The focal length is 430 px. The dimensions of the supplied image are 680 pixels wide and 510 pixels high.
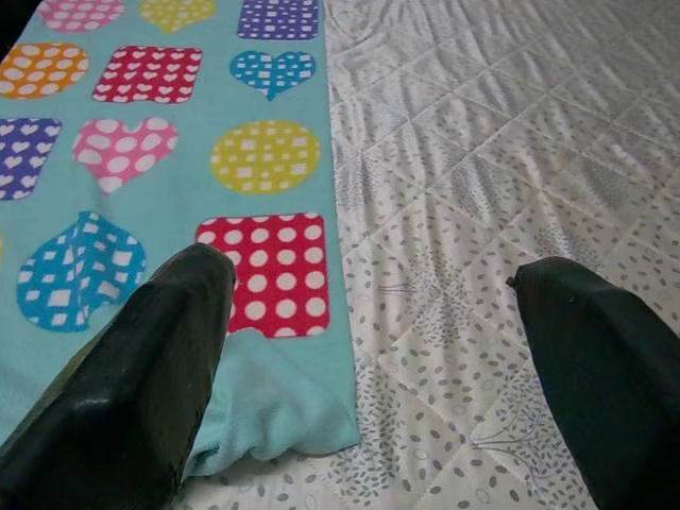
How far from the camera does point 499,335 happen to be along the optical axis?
1.332 ft

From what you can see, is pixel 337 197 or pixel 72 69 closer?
pixel 337 197

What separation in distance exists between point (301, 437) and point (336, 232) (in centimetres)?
22.0

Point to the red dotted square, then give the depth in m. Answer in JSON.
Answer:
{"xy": [266, 274], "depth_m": 0.434}

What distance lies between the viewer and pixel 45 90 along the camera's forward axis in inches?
23.71

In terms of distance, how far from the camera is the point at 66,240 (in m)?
0.453

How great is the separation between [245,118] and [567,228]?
0.428 metres

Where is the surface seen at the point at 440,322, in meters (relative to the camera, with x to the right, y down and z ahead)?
(0.095, 0.068, 0.413)

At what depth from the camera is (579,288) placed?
79mm

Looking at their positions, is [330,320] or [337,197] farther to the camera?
[337,197]

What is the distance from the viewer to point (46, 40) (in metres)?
0.670

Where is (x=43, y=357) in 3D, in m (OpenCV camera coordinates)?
(-0.259, 0.092, 0.372)

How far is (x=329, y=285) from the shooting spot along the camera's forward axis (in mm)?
430

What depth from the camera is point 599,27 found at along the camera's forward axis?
780 millimetres

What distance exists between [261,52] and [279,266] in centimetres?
41.7

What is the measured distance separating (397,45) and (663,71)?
0.429 m

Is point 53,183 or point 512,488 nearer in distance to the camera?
point 512,488

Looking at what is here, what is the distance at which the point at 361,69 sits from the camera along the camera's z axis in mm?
669
